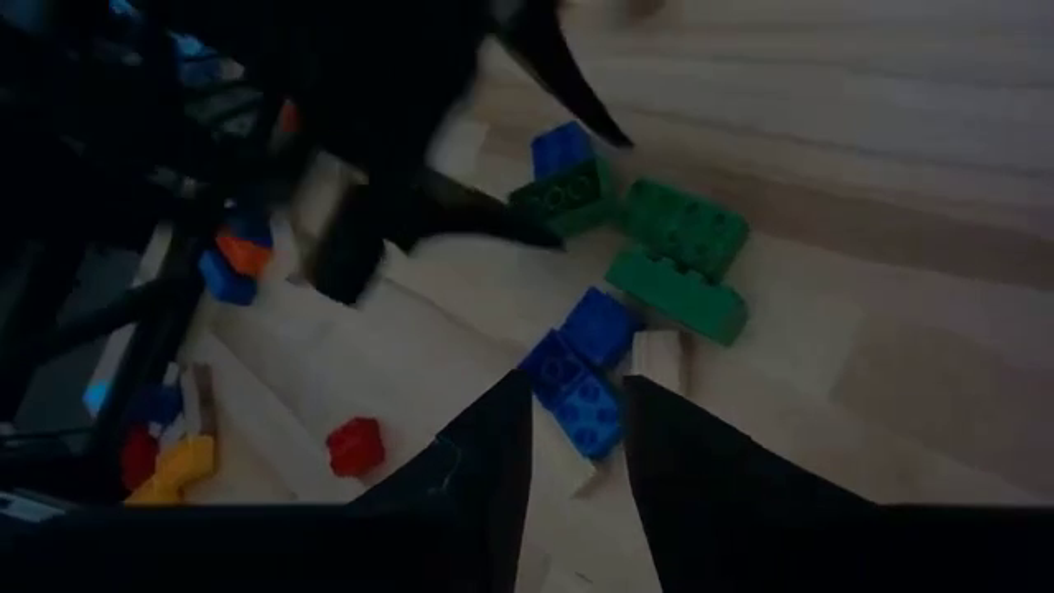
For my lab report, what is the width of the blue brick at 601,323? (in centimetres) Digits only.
3.7
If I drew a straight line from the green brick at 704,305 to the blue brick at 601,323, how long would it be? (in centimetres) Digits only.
5.7
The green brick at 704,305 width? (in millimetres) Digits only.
24
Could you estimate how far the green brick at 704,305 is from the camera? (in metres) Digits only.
0.244
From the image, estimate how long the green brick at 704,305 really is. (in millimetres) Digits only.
68
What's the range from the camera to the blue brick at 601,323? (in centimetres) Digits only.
28.2
